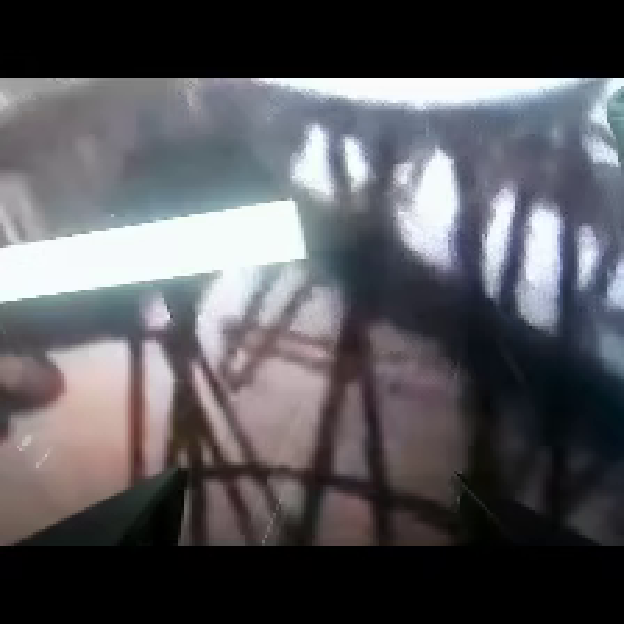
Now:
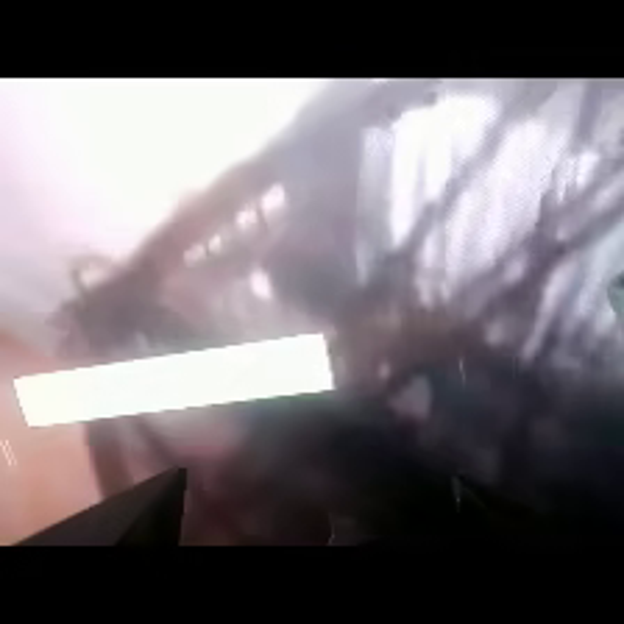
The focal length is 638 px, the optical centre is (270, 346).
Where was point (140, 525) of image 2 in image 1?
on the gripper
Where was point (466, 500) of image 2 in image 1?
on the gripper
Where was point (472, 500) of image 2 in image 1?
on the gripper
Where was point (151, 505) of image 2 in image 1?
on the gripper
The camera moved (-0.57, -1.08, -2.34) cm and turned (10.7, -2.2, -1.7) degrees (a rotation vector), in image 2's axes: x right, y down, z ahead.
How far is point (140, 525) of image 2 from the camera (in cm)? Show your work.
In image 1: it moves with the camera, so can't triangulate
Depth ≈ 13.3 cm
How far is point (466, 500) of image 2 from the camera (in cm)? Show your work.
In image 1: it moves with the camera, so can't triangulate
Depth ≈ 15.2 cm
